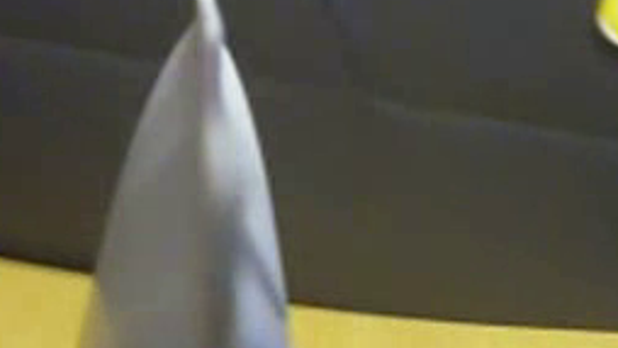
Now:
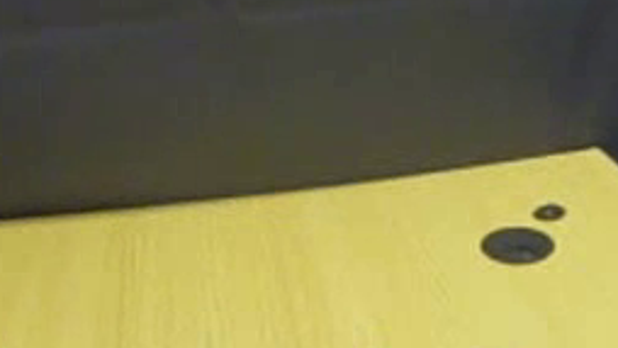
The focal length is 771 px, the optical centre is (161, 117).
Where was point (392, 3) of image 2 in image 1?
[546, 131]
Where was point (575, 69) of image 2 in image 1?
out of view
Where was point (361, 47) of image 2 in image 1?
[499, 171]
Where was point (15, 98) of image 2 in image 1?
[120, 127]
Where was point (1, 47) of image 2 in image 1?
[127, 66]
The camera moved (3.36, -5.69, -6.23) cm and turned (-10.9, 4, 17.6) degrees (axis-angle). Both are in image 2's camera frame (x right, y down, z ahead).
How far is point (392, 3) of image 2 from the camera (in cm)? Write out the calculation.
Same point in image 1: (546, 131)
Lens distortion: too large to triangulate
Depth ≈ 52.7 cm
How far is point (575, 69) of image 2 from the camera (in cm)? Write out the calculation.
Same point in image 1: out of view, so can't triangulate
Depth ≈ 56.4 cm
